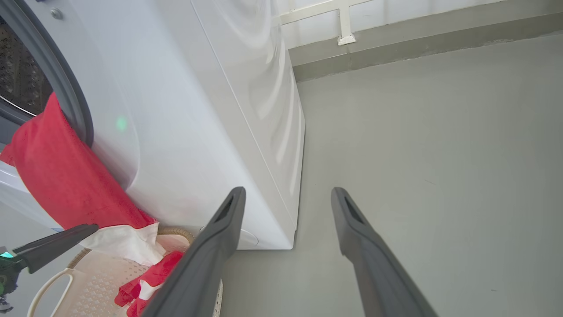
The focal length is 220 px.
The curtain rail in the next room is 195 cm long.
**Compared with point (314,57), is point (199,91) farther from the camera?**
No

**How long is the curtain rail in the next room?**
The curtain rail in the next room is 195 cm long.

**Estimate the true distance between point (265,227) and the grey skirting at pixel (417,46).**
Approximately 88.0 centimeters.

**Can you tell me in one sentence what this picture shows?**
A gripper's dark fingers are over a grey floor beside a white front-loading machine, with red cloth hanging from its round opening near a laundry basket.

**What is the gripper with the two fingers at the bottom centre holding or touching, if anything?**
Nothing, its fingers are open and empty.

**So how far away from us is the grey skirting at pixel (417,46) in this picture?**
77.3 centimeters from the camera.

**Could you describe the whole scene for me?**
A white machine with a round door opening stands on a smooth grey floor, and a red cloth hangs out of it towards a pale basket holding red and white fabric. Another dark gripper-like tip reaches in from the left near the cloth. At the top, a pale metal frame stands by a low ledge along the edge of the floor.

